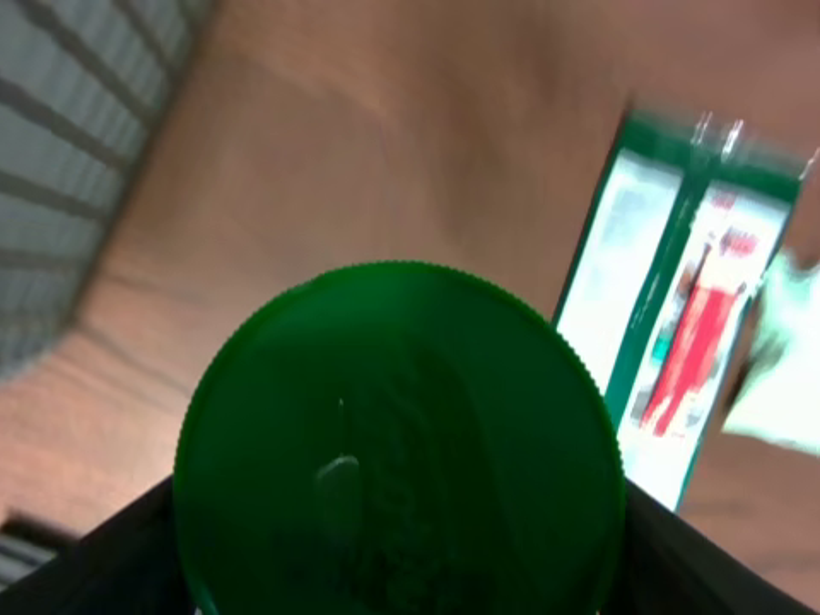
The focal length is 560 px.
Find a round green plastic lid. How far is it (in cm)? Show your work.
Location: (400, 467)
Edges: (181, 438), (614, 438)
Span in pixels = 614 − 181 = 433 px
Physical span ≈ 6.2 cm
Depth = focal length × physical span ÷ span in pixels = 560 × 6.2 ÷ 433 = 8.0 cm
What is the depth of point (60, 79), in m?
0.28
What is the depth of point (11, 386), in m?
0.42
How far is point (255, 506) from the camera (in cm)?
7.6
